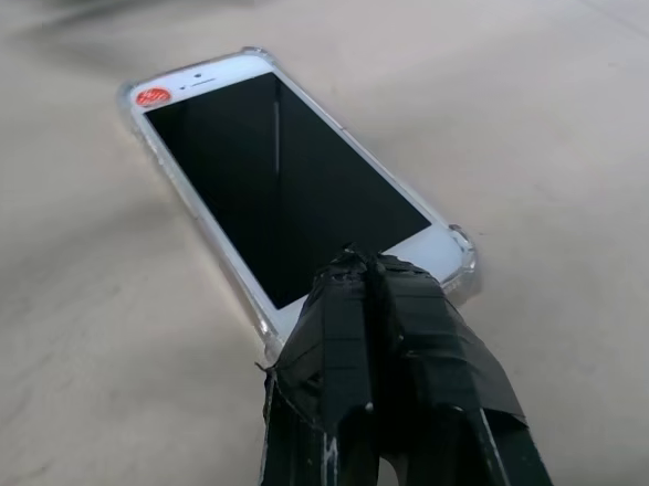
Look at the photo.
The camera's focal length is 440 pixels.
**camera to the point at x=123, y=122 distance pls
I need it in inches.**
The depth is 6.2 in.

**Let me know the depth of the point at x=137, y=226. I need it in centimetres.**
The point at x=137, y=226 sits about 13.1 cm away.

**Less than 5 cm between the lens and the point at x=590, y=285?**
No

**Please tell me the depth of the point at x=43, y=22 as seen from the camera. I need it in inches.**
The point at x=43, y=22 sits about 7.5 in away.

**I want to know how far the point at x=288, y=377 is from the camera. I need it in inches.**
2.5 in or so.

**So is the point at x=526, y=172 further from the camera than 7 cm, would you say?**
Yes

